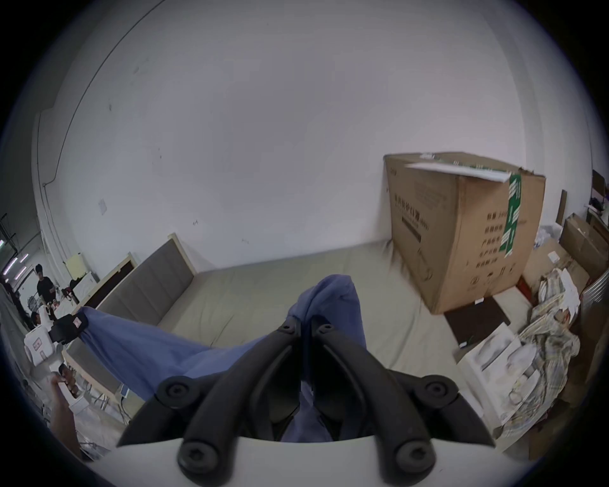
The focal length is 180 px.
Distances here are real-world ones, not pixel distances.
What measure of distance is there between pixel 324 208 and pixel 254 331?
73.7 centimetres

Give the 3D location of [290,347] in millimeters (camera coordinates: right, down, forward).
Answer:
(-6, 49, 77)

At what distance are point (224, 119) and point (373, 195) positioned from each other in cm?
95.5

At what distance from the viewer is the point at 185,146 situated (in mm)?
866

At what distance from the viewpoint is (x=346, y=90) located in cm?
67.5

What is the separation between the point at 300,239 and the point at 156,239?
128.6 cm

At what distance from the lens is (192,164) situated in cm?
92.6

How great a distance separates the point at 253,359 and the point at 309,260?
40.19 inches

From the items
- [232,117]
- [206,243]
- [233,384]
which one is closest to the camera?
[233,384]

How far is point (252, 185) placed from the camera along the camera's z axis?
97.8 centimetres

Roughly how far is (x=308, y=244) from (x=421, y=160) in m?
0.796

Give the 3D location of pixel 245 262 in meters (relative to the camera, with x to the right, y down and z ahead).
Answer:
(-0.428, 0.137, 1.250)

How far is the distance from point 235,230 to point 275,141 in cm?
61.4

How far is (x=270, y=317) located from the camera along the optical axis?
746 mm

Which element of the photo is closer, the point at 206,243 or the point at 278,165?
the point at 278,165

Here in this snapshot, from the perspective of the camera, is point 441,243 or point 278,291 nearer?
point 441,243

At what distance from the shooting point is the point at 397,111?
691mm

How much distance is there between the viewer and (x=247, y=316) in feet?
2.550

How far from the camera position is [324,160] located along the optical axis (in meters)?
0.881

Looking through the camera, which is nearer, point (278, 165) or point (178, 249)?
point (278, 165)

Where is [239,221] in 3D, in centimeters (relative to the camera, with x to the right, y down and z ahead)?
(-41.1, -14.0, 109.8)

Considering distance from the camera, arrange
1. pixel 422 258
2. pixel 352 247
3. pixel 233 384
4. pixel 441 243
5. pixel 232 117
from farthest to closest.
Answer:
pixel 352 247
pixel 232 117
pixel 422 258
pixel 441 243
pixel 233 384

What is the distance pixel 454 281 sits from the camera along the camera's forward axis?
446 mm
